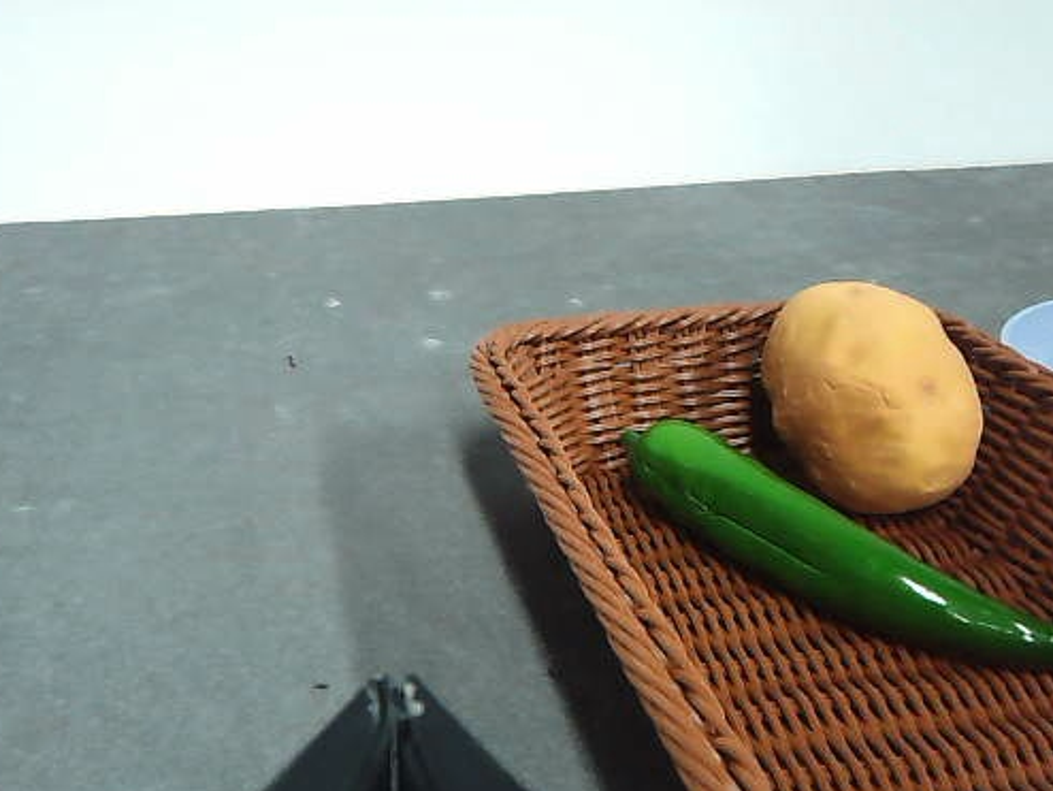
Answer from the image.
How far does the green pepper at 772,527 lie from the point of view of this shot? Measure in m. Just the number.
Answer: 0.313
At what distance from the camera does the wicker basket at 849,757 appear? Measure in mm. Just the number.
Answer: 261
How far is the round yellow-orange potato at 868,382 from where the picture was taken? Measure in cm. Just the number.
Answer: 33.1
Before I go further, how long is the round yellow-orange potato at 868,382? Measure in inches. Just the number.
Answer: 3.5
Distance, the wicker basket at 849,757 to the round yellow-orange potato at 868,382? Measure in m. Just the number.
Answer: 0.136
